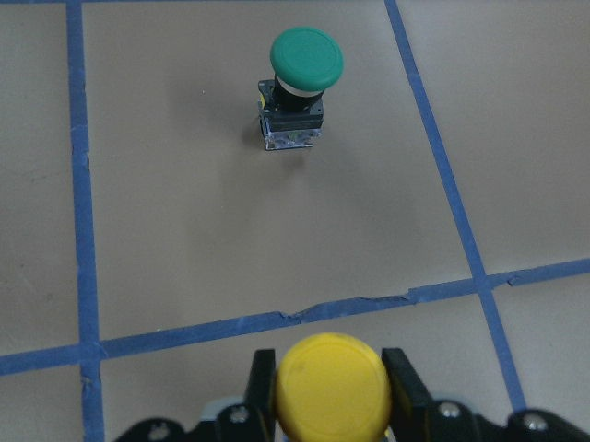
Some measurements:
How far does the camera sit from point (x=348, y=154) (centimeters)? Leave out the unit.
29.3
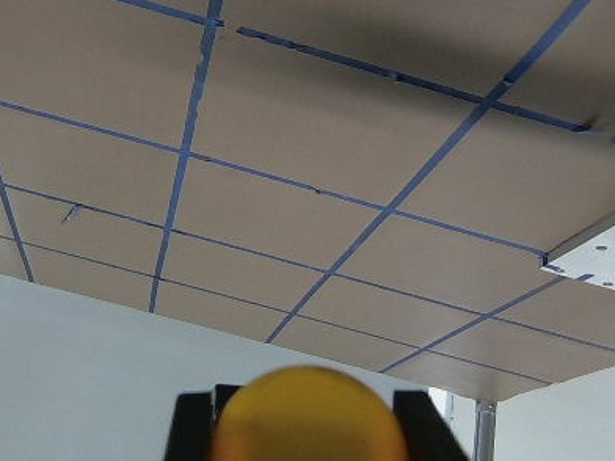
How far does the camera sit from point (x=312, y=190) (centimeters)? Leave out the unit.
82.5
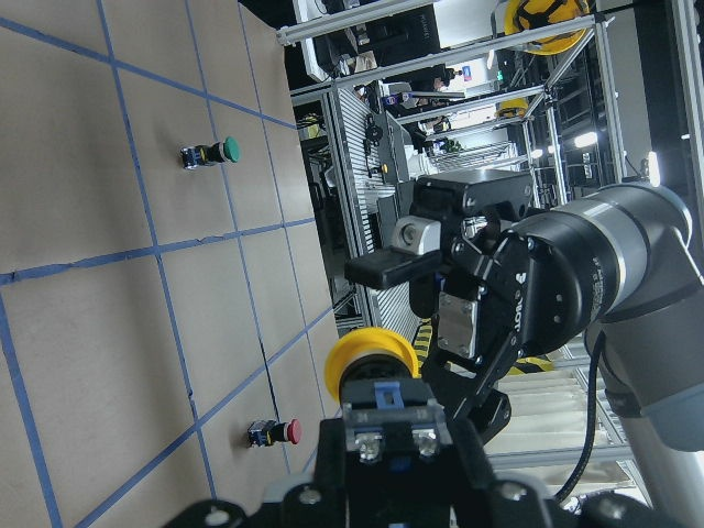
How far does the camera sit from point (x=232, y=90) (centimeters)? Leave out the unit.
96.5
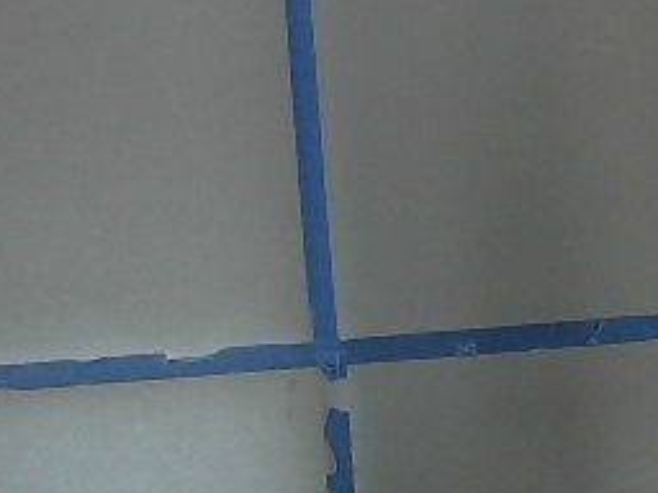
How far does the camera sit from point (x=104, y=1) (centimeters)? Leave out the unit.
47.1
